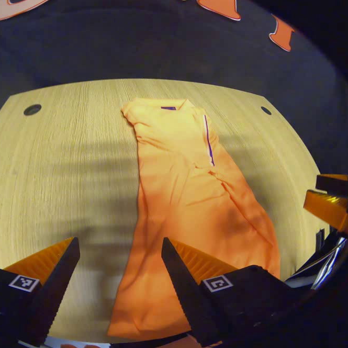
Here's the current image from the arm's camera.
### hey which is further back, pixel 23,115 or pixel 149,288
pixel 23,115

### hey which is further back, pixel 36,195 or pixel 58,169
pixel 58,169

### hey which is further back, pixel 261,186 or pixel 55,238
pixel 261,186

### From where this photo was taken, how far away is the shirt at 187,211 in centimetres?
27.6 cm

### How far does pixel 4,172 lie from the point of view of this shot in centimetres?
21.0 cm

